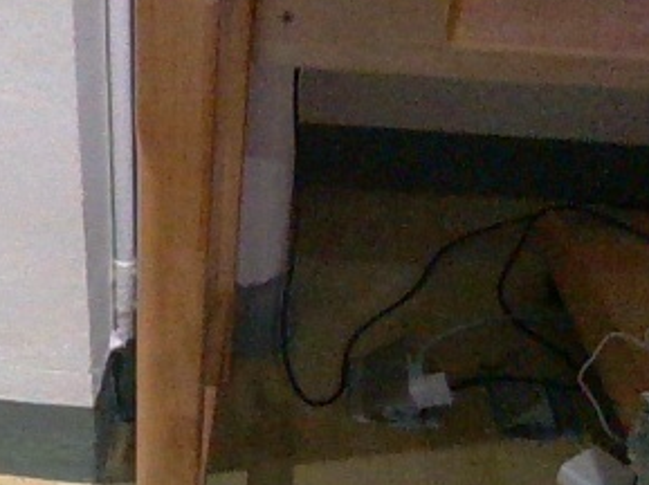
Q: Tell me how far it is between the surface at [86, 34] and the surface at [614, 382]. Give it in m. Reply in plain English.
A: From the surface at [86, 34] to the surface at [614, 382] it is 0.746 metres.
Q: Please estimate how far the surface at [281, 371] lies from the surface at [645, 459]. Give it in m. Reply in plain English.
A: The straight-line distance between the surface at [281, 371] and the surface at [645, 459] is 1.095 metres.
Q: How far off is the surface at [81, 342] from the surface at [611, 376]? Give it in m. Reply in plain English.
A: The straight-line distance between the surface at [611, 376] and the surface at [81, 342] is 0.638 metres.
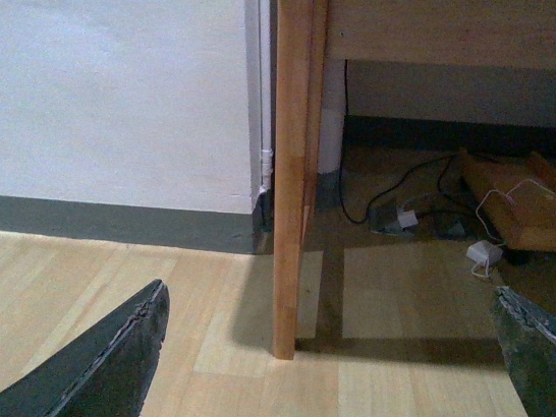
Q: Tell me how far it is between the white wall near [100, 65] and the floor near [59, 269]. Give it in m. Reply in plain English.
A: From the white wall near [100, 65] to the floor near [59, 269] it is 0.449 metres.
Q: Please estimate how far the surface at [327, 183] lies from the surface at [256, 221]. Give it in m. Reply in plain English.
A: The straight-line distance between the surface at [327, 183] and the surface at [256, 221] is 0.273 metres.
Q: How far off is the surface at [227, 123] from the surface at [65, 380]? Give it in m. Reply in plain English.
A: The straight-line distance between the surface at [65, 380] and the surface at [227, 123] is 0.727 metres.
